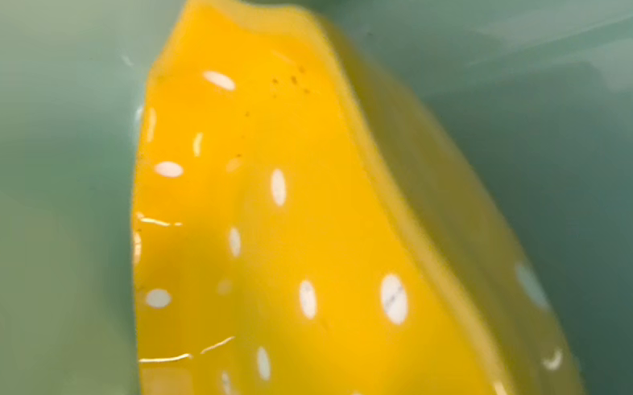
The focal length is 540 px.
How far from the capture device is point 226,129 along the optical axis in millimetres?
146

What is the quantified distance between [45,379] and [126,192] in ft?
0.185

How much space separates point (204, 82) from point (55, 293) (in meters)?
0.087

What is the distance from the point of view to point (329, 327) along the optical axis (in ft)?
0.373

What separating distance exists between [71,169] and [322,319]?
0.110 meters

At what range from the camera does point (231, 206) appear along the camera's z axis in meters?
0.159

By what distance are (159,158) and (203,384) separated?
0.064 m

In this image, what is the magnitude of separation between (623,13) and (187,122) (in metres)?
0.111

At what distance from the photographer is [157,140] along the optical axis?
0.166 meters

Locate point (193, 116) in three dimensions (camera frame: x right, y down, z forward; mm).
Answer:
(-29, -20, 153)

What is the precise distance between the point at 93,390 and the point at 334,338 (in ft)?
0.358

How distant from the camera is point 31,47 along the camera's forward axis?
16.3 cm

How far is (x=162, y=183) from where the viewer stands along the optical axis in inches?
6.79

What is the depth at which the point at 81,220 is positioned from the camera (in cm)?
19.4

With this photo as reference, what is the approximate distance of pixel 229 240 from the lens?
0.163m

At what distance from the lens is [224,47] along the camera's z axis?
118mm

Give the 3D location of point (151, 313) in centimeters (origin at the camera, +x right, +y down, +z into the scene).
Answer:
(-4.7, 3.3, 18.5)

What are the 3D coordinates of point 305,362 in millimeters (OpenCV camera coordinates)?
(-1, 35, 128)
